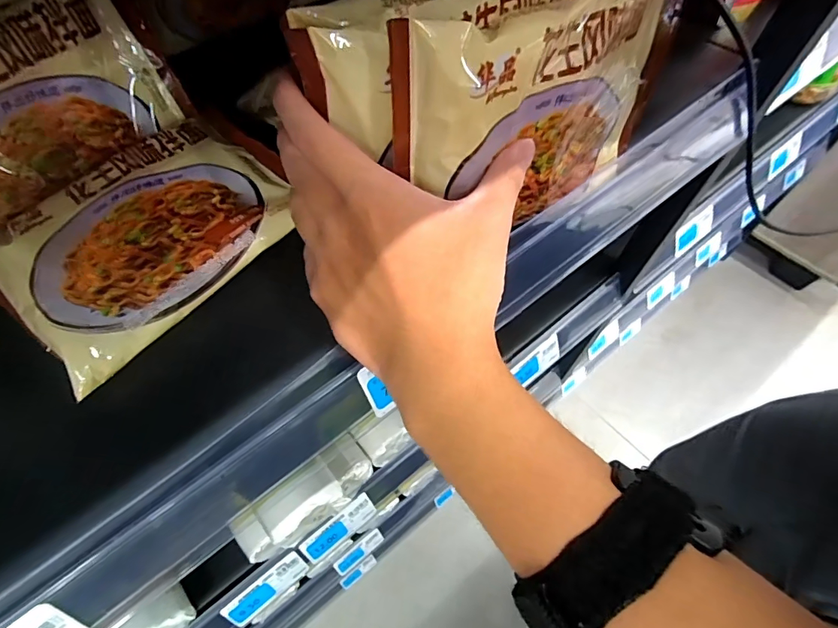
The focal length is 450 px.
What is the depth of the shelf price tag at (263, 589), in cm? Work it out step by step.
Opposite edges: (229, 621), (302, 560)
Real size ~ 9.0 cm
Size in the image = sqrt((302 - 229)**2 + (621 - 560)**2) = 95 px
Distance = focal length * real size / size in the image = 450 * 9.0 / 95 = 42.6 cm
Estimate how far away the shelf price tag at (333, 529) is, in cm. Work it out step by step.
Opposite edges: (305, 558), (372, 502)
Real size ~ 8.6 cm
Size in the image = sqrt((372 - 305)**2 + (558 - 502)**2) = 87 px
Distance = focal length * real size / size in the image = 450 * 8.6 / 87 = 44.5 cm
